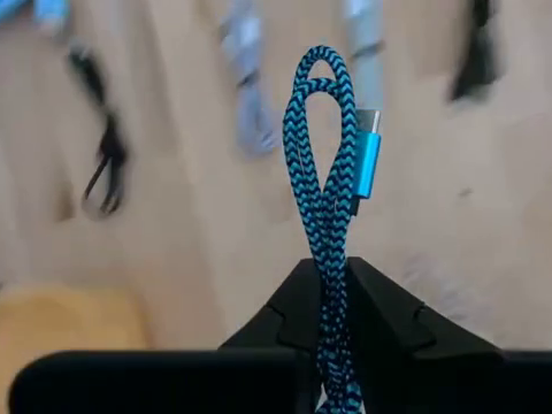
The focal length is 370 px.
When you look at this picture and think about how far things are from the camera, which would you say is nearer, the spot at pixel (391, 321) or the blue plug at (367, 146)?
the spot at pixel (391, 321)

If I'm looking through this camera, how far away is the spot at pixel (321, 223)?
3.8 in

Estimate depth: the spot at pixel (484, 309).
10.3 in

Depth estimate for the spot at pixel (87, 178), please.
11.8 in

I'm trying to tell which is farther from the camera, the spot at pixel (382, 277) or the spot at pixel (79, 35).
the spot at pixel (79, 35)

